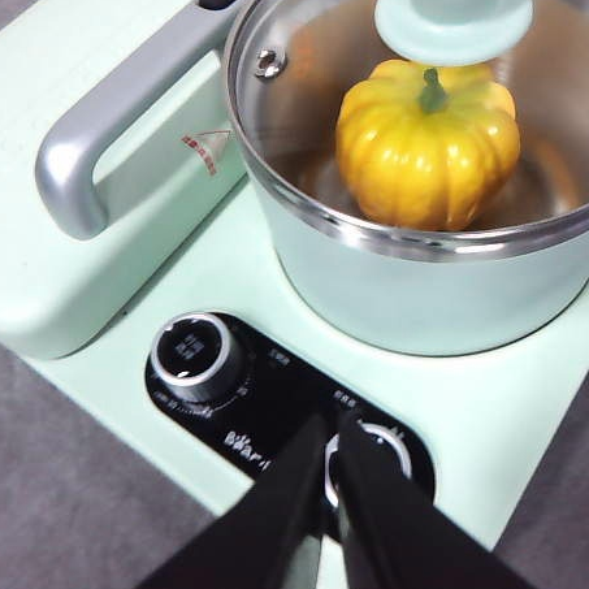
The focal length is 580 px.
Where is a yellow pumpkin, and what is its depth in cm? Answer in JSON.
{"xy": [427, 134], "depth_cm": 23.8}
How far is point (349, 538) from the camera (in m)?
0.105
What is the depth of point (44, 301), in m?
0.244
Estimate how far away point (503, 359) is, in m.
0.245
